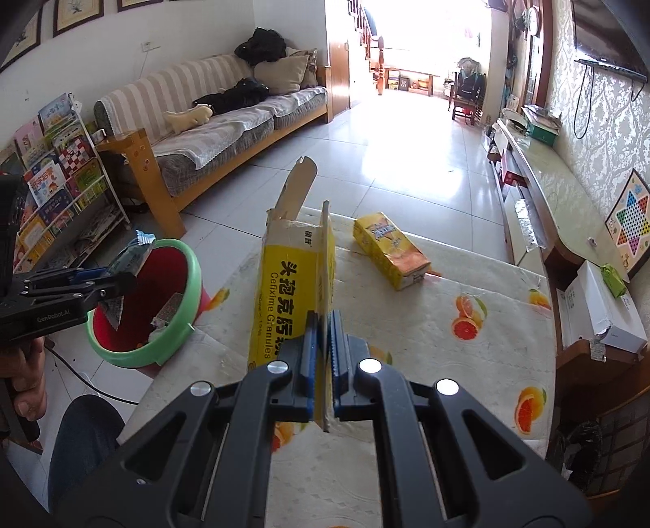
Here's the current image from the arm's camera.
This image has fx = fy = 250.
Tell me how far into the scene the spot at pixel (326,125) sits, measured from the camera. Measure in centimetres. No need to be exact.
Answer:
The camera is 216 cm from the spot at pixel (326,125).
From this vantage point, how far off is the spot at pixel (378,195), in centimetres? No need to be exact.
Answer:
It's 130 cm away.
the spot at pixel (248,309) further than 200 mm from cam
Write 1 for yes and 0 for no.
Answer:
1
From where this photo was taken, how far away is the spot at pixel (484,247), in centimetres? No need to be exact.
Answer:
Depth: 100 cm.
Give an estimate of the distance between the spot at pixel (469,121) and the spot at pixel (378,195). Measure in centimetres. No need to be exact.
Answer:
It comes to 241 cm.
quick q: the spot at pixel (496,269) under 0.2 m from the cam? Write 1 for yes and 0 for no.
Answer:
0
